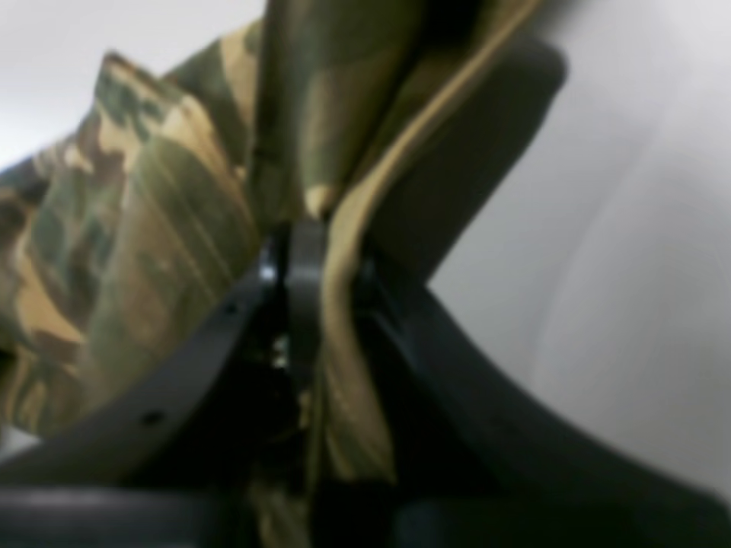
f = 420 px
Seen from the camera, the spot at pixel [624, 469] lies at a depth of 5.4 cm.
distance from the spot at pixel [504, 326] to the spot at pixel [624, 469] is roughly 7.9 cm
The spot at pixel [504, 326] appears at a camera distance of 13.2 cm.
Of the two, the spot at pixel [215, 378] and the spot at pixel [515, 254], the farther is the spot at pixel [515, 254].
